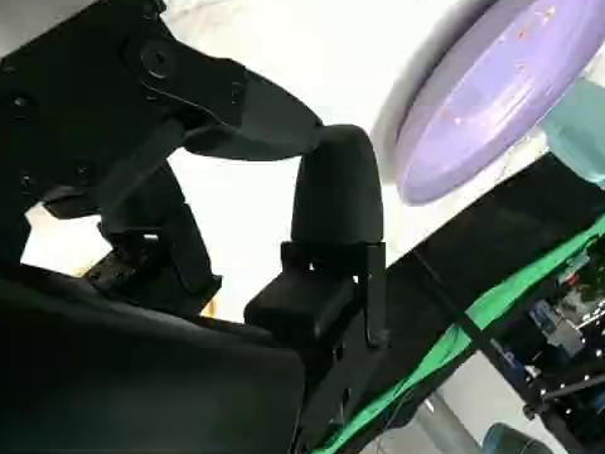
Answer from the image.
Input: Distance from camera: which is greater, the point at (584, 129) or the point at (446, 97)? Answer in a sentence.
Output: For the point at (584, 129) versus the point at (446, 97), the deeper object is the point at (584, 129).
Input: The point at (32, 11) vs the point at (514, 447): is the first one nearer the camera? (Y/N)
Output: Y.
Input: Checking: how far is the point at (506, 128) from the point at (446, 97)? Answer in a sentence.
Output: Between the point at (506, 128) and the point at (446, 97), the distance is 17.1 centimeters.
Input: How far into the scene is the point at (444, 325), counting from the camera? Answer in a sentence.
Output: The image puts the point at (444, 325) at a depth of 89.4 centimeters.
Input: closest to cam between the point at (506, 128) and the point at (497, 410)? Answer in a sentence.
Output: Between the point at (497, 410) and the point at (506, 128), the nearer to the camera turns out to be the point at (506, 128).
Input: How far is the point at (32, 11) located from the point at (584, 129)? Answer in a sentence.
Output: Measured point to point, the point at (32, 11) and the point at (584, 129) are 48.5 centimeters apart.
